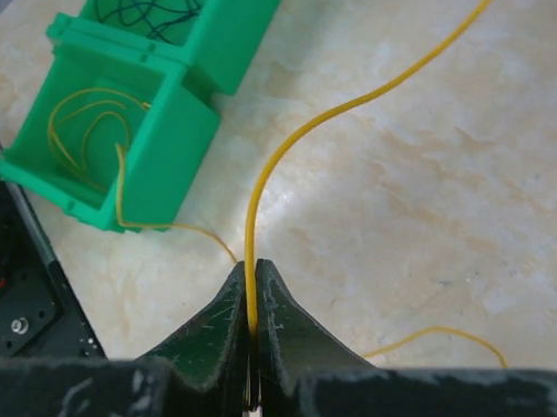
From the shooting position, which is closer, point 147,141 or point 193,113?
point 147,141

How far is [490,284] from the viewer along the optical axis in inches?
11.42

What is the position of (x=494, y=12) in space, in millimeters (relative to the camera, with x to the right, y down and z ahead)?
(148, -134, 327)

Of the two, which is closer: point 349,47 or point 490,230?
point 490,230

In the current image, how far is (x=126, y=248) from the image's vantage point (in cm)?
38.9

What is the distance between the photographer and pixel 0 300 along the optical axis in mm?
410

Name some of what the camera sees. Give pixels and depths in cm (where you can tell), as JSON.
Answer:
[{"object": "yellow cable", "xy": [320, 118]}, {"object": "green bin", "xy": [175, 56], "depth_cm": 31.3}]

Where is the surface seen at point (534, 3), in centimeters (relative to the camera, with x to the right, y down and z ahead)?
(17.1, -13.7, 31.9)

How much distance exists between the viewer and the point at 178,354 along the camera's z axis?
0.08 metres

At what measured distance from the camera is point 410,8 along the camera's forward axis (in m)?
0.35

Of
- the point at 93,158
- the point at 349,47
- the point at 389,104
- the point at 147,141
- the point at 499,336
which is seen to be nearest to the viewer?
the point at 499,336

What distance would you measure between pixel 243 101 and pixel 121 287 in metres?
0.18

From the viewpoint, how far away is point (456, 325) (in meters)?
0.29

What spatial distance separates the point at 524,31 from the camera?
1.041ft

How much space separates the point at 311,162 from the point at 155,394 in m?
0.32

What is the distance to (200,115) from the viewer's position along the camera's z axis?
1.171 ft

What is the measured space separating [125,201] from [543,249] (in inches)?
10.26

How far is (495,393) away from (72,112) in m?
0.44
